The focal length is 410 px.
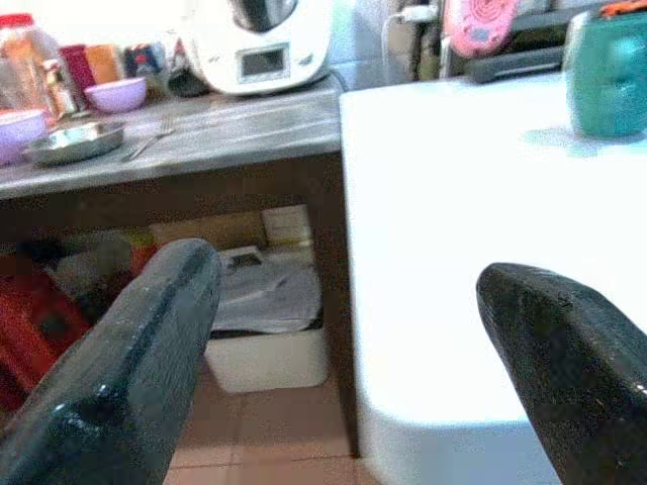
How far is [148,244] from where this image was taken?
115.6 centimetres

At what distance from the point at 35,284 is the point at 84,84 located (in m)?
0.50

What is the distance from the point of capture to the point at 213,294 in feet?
0.32

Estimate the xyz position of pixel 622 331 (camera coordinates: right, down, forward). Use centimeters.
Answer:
(4.7, 1.5, 6.5)

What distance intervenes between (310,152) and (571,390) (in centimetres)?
45.8

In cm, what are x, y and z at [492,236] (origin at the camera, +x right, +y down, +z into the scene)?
(9.8, -0.2, 24.4)

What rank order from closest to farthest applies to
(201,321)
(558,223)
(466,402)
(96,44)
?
(201,321) → (466,402) → (558,223) → (96,44)

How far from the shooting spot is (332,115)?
23.47 inches

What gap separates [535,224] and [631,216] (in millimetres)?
55

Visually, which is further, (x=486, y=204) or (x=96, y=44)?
(x=96, y=44)

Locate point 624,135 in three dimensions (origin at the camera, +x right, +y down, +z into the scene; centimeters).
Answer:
(24.7, -8.7, 34.1)

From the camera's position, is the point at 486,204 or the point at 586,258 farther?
the point at 486,204

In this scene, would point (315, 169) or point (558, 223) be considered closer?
point (558, 223)

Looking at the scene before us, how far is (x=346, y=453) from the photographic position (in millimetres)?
883

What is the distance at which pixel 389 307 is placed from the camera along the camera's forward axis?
19.8cm

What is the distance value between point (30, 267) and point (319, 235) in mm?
709

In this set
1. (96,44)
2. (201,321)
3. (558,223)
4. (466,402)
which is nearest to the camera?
(201,321)

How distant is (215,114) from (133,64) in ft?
1.39

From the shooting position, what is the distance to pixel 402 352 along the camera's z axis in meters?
0.17

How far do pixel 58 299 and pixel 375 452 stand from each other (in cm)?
101.1

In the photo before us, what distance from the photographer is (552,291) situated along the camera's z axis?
0.08m

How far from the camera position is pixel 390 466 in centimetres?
15.2

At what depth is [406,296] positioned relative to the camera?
0.672 ft
